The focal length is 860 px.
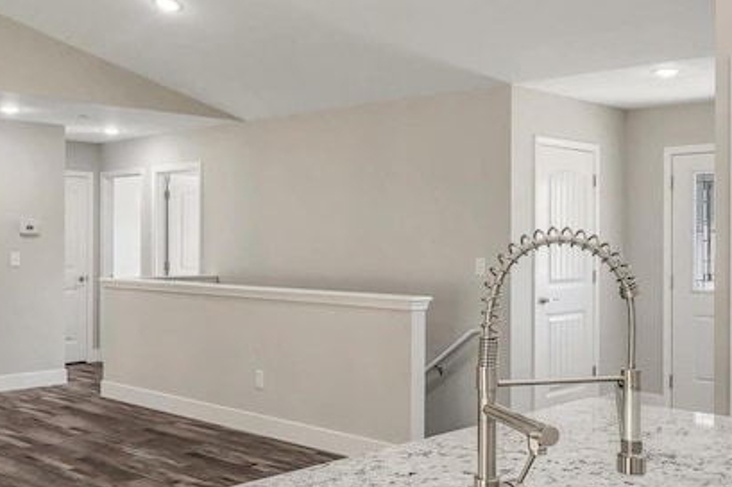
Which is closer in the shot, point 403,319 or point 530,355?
point 403,319

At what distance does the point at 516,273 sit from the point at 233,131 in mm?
3191

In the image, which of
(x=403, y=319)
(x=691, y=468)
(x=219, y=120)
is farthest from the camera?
(x=219, y=120)

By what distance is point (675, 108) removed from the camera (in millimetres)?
6365

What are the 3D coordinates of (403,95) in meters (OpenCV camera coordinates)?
(0.27, -1.04, 6.08)

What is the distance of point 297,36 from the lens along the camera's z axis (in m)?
5.48

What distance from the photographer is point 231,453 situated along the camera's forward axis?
5.16 meters

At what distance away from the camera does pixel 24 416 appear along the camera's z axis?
253 inches

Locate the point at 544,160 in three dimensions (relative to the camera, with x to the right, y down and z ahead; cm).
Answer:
(122, -57, 581)

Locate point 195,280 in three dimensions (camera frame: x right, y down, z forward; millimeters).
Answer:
(-1492, 325, 7635)

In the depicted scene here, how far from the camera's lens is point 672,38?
14.8 feet

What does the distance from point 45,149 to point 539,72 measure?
182 inches

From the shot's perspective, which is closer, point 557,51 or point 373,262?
point 557,51

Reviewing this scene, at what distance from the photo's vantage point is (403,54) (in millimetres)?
5392

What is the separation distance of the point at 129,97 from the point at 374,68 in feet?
7.10

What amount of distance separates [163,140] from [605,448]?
24.1 ft

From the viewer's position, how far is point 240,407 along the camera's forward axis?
19.1 feet

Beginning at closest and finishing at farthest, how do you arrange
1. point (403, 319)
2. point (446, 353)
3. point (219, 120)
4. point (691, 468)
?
point (691, 468) < point (403, 319) < point (446, 353) < point (219, 120)

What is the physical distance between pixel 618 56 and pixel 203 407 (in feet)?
11.9

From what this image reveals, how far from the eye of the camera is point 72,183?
9310 millimetres

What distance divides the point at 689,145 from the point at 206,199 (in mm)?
4224

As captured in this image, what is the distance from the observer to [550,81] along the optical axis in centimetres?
545

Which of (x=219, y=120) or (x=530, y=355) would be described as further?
(x=219, y=120)
